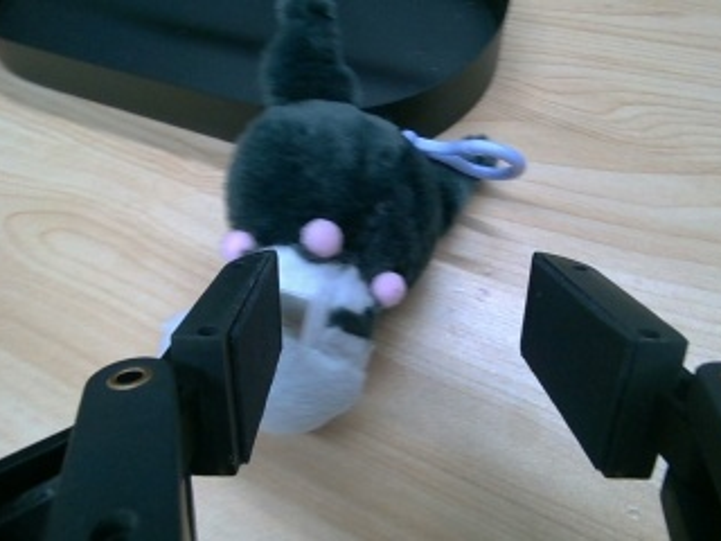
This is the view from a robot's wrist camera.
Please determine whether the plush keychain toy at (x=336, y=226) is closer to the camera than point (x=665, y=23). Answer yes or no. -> yes
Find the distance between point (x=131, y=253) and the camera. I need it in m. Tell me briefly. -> Looks like 0.196 m.
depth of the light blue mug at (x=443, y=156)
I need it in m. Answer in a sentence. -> I can't tell, because I don't see any light blue mug.
